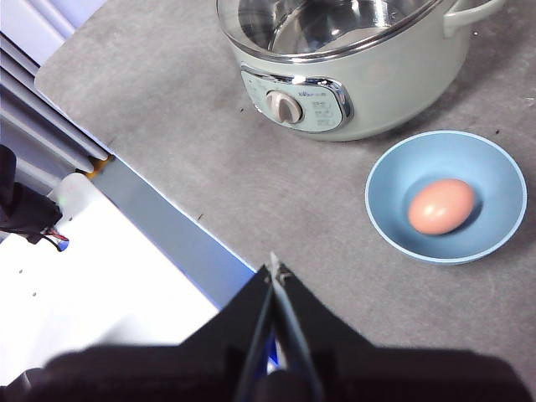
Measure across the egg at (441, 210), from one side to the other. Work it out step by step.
True size: about 4.9 cm
Edges: (441, 179), (441, 234)
Size in pixels = 234 - 179 = 55 px
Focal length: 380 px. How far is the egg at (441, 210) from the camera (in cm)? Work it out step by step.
Depth = focal length * true size / size in pixels = 380 * 4.9 / 55 = 33.9 cm
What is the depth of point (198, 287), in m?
0.418
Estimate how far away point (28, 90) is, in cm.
136.3
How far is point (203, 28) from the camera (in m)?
0.620
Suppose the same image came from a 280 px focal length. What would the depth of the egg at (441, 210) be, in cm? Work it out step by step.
Depth = focal length * true size / size in pixels = 280 * 4.9 / 55 = 24.9 cm
